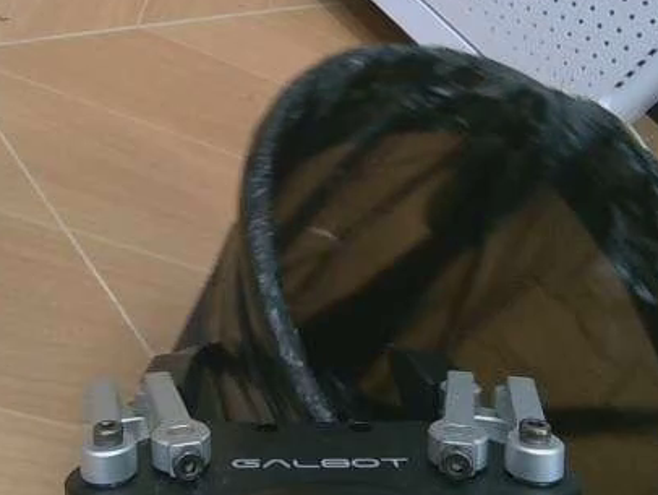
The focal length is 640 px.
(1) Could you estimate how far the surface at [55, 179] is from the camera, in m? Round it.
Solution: 0.47 m
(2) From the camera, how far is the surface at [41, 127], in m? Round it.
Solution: 0.50 m
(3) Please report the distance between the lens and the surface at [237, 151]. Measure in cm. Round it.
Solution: 59 cm
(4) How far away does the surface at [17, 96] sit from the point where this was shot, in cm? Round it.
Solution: 50 cm
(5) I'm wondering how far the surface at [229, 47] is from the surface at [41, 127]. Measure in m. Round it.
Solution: 0.26 m
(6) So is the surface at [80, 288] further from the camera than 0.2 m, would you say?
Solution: Yes
